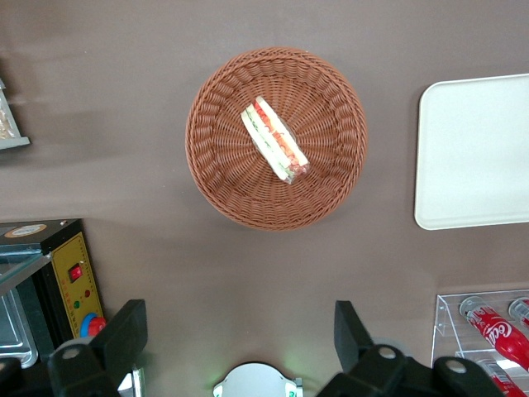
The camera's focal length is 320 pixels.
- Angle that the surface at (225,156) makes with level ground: 1°
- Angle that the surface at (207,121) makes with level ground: 59°
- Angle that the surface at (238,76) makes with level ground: 62°
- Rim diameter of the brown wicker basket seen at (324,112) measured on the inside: 27 cm
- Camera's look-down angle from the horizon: 74°
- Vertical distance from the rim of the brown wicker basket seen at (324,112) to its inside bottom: 5 cm
